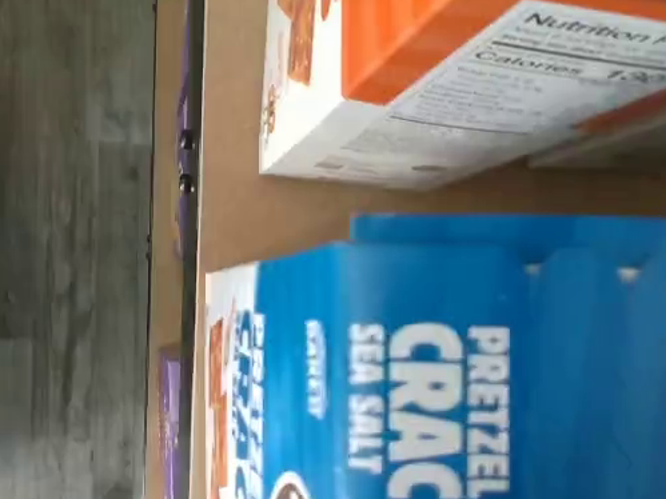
Input: How far away from the viewer does the spot at pixel 389,16 sit?
Output: 0.165 metres
Input: As seen in the photo, which lies farther from the camera: the spot at pixel 395,199 or the spot at pixel 523,98?
Output: the spot at pixel 395,199
Input: At what distance from the camera does the spot at pixel 116,395 appear?
Output: 0.996 metres
Input: How far off is the spot at pixel 511,43 from whoever took this picture?
Output: 0.153 metres
